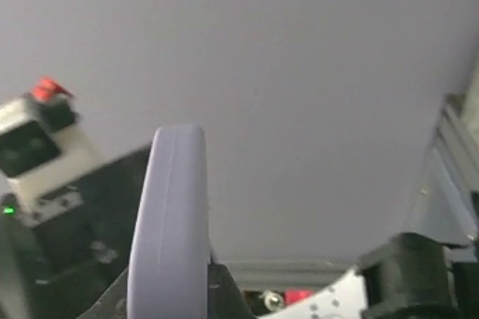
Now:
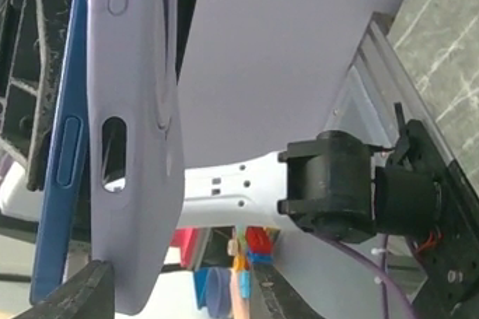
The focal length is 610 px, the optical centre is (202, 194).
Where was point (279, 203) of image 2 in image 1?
[362, 313]
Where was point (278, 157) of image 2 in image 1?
[355, 272]
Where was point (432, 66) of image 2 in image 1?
out of view
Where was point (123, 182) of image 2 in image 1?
moved
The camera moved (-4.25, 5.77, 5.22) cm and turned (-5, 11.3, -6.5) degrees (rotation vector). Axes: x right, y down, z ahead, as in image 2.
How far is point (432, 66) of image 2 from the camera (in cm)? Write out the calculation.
Same point in image 1: out of view, so can't triangulate
Depth by eye ≈ 61.7 cm
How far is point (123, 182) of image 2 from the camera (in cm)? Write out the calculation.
Same point in image 1: it moved, so can't triangulate
Depth by eye ≈ 14.0 cm
